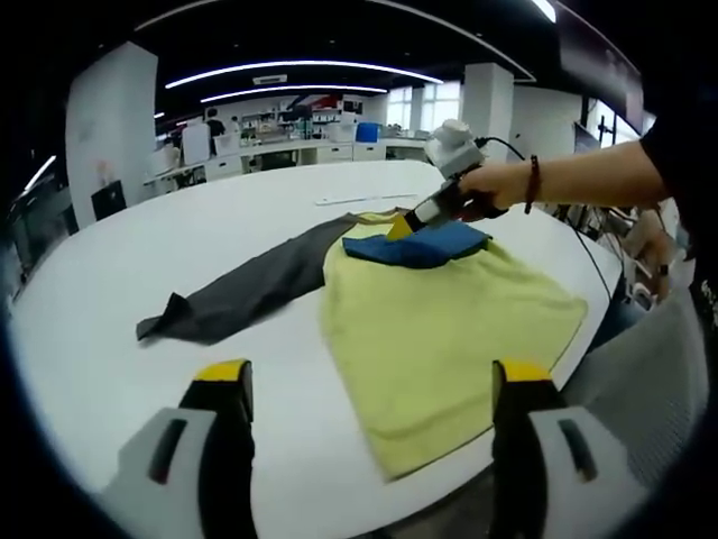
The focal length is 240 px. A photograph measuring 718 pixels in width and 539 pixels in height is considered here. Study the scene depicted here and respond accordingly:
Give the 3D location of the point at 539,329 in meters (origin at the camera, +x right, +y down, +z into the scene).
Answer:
(0.216, 0.084, 0.236)

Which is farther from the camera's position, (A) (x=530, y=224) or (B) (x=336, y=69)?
(B) (x=336, y=69)

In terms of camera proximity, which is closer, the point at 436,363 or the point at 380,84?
the point at 436,363

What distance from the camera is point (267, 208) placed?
0.55m

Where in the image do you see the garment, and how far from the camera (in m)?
(448, 326), 0.248 m

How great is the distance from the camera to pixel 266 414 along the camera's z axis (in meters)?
0.15

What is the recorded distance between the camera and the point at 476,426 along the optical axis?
0.15 metres

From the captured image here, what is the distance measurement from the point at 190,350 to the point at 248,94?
730.9 centimetres

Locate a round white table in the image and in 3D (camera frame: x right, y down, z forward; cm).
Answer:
[168, 247], at (-43.8, -3.4, 37.6)

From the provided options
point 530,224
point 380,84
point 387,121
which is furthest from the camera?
point 387,121

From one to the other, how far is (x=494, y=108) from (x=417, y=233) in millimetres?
4609

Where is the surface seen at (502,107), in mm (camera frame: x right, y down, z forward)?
(2572, -3032, 3314)

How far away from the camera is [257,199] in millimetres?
613

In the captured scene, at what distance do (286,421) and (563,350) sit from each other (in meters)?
0.31

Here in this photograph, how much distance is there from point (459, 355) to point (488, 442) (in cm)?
9.8

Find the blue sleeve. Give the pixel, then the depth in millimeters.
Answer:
(420, 244), 386 millimeters

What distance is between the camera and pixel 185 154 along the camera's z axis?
159.6 cm

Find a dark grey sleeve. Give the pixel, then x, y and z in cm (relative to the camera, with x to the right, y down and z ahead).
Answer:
[247,286], at (-16.4, 3.1, 28.5)

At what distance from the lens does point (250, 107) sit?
194.20 inches

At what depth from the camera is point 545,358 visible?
0.20 meters

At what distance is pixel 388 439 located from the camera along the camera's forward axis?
144mm
